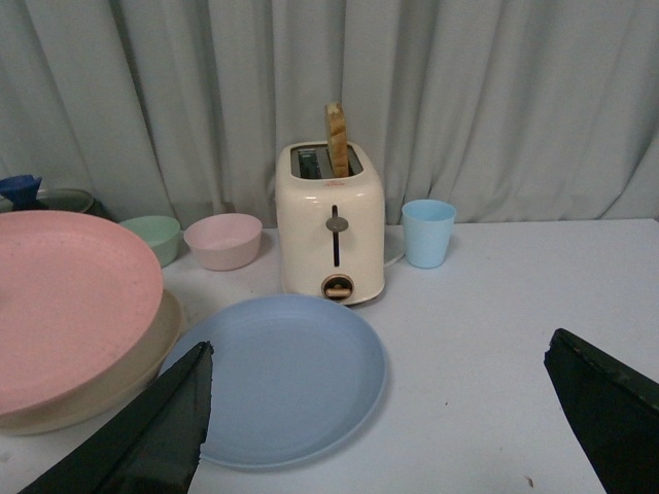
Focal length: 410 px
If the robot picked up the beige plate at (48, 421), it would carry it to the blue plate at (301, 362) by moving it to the right in the frame.
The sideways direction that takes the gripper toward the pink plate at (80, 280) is left.
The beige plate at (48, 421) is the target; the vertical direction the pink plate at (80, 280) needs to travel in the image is down.
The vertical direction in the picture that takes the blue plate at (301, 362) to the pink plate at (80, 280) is up.
